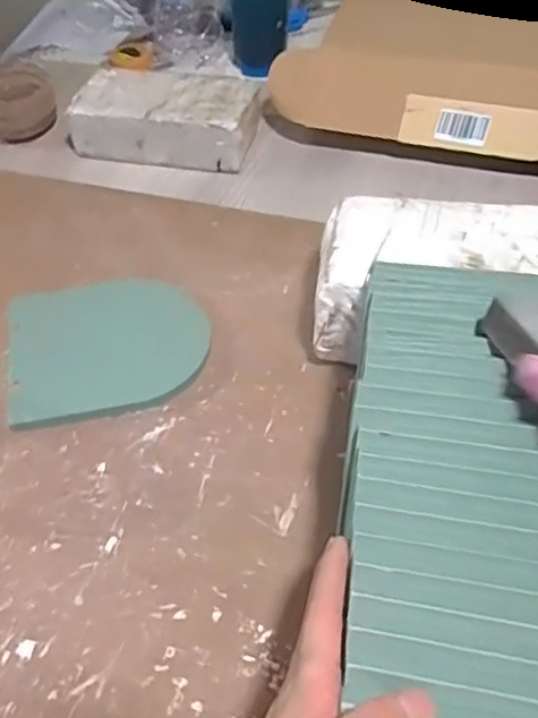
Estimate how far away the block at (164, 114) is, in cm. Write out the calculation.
Endpoints: (66, 111), (257, 127)
Real size ≈ 22.0 cm
Apparent size = √((257 - 66)² + (127 - 111)²) = 192 px
Focal length ≈ 650 px
Distance from the camera = focal length × real size / apparent size = 650 × 22.0 / 192 = 74.5 cm
